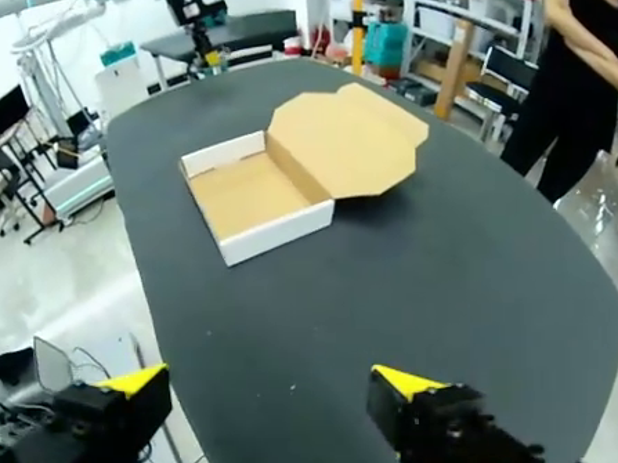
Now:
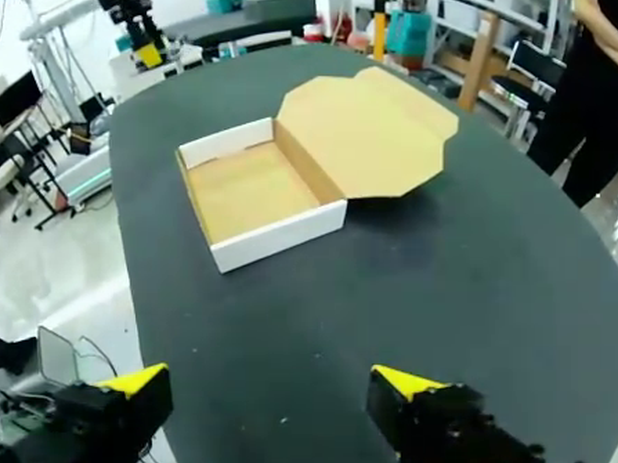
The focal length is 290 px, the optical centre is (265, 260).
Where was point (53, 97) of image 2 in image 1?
[40, 112]
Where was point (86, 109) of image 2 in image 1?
[73, 124]
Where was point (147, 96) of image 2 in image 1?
[142, 110]
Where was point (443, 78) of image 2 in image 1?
[419, 86]
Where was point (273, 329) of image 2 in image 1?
[277, 311]
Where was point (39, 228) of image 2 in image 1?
[27, 242]
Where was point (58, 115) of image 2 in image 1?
[45, 129]
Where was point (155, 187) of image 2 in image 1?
[159, 194]
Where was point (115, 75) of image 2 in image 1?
[100, 90]
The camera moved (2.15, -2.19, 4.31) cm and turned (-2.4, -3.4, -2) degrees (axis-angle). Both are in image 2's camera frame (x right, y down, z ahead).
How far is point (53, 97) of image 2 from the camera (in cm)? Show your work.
In image 1: (40, 112)
Lens distortion: too large to triangulate
Estimated depth ≈ 131.5 cm
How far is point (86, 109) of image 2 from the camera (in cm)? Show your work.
In image 1: (73, 124)
Lens distortion: too large to triangulate
Estimated depth ≈ 151.5 cm
